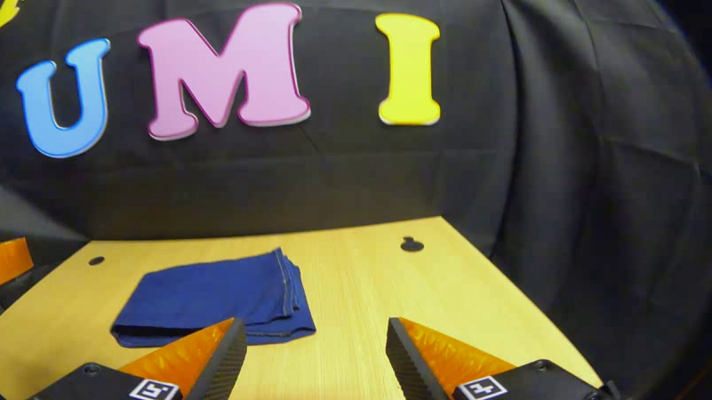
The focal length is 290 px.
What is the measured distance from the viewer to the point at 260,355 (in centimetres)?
33.9

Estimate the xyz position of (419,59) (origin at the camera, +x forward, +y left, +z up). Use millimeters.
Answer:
(579, -161, 367)

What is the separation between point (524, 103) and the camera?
0.664 metres

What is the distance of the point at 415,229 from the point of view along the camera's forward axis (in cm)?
71.8

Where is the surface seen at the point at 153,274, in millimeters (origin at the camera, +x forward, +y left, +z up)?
(484, 433, -189)

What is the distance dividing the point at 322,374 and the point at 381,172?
50.5 centimetres

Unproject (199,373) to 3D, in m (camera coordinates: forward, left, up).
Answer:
(0.078, 0.056, -0.077)

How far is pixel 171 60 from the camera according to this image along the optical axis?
1.492 feet

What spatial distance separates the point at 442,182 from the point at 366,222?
9.13 inches

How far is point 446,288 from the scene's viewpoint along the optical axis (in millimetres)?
494

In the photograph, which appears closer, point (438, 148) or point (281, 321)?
point (281, 321)

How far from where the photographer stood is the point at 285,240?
0.680 meters

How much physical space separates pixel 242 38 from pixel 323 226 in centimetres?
54.3

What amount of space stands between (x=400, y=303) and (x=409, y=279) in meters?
0.074

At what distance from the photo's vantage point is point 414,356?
10.4cm

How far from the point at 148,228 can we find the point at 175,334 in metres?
0.416

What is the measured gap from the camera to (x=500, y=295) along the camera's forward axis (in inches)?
18.07

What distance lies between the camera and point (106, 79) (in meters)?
0.423

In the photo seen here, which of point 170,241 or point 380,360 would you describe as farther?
point 170,241

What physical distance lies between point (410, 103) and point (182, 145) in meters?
0.535

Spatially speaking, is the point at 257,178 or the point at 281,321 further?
the point at 257,178
